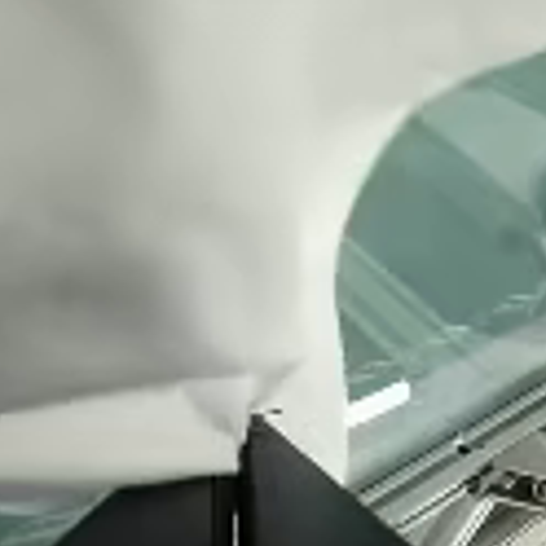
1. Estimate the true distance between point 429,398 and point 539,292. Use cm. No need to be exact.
5
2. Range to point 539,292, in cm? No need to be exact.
34
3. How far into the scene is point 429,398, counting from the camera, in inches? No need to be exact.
13
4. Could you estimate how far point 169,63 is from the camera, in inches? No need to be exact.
6
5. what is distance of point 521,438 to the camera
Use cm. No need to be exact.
41
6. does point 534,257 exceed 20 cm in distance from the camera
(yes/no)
yes
